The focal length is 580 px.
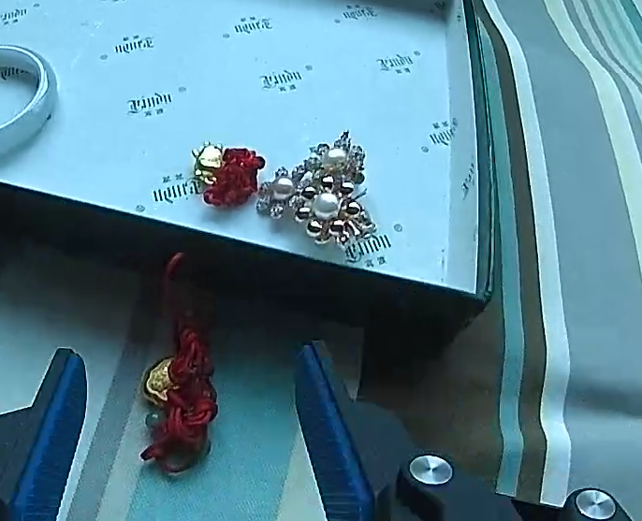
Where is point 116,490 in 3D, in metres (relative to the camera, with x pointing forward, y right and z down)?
(0.151, -0.057, 0.069)

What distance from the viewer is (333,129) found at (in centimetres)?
23.7

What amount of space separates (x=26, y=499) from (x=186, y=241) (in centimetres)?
10.2

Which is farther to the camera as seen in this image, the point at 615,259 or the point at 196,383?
the point at 615,259

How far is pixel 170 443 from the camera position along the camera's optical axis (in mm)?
156

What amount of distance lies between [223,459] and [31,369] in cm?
6.8

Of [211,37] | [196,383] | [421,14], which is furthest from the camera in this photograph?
[421,14]

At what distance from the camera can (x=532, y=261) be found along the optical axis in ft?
0.721

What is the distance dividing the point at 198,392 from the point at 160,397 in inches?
0.54

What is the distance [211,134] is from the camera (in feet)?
0.740

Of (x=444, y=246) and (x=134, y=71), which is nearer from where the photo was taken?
(x=444, y=246)

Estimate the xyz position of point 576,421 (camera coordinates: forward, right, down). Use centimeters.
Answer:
(18.6, 9.4, 5.7)

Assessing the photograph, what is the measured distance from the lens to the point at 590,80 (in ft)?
0.977

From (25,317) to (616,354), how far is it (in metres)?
0.218

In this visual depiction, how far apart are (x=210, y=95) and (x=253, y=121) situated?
0.024 metres

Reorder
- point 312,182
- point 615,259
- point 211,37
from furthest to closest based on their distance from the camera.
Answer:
point 211,37, point 615,259, point 312,182

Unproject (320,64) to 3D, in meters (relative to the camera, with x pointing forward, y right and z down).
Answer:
(0.259, 0.002, -0.092)

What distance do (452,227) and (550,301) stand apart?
0.049 meters

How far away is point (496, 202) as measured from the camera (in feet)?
0.621

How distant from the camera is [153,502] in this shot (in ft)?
0.496

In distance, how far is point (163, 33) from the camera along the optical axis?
25.6 centimetres

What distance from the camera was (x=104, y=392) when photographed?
0.543ft

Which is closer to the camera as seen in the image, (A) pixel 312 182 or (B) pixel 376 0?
(A) pixel 312 182
